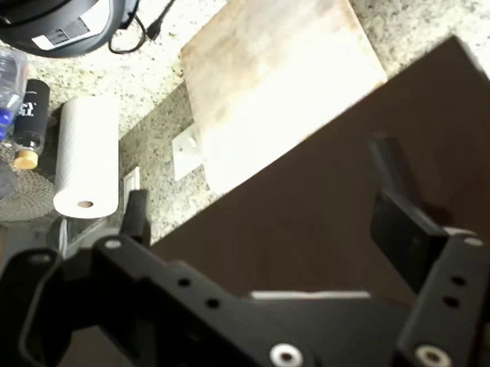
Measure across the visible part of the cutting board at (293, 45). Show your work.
Physical span ≈ 37.5 cm
Opposite edges: (193, 117), (350, 5)
Apparent span = √((350 - 193)² + (117 - 5)²) = 193 px
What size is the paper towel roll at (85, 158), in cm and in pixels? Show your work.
Physical span ≈ 32.2 cm
Opposite edges: (85, 96), (85, 218)
Apparent span = 218 - 96 = 122 px
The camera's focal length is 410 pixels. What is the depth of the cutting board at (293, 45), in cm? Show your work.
Depth = focal length × physical span / apparent span = 410 × 37.5 / 193 = 79.7 cm
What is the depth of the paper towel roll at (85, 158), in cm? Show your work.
Depth = focal length × physical span / apparent span = 410 × 32.2 / 122 = 108.2 cm
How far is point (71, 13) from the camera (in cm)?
55.4
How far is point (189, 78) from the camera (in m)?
0.939
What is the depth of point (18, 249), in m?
1.765
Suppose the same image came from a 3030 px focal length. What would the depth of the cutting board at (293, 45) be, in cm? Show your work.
Depth = focal length × physical span / apparent span = 3030 × 37.5 / 193 = 588.7 cm
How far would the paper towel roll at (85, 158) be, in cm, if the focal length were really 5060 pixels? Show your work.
Depth = focal length × physical span / apparent span = 5060 × 32.2 / 122 = 1335.5 cm
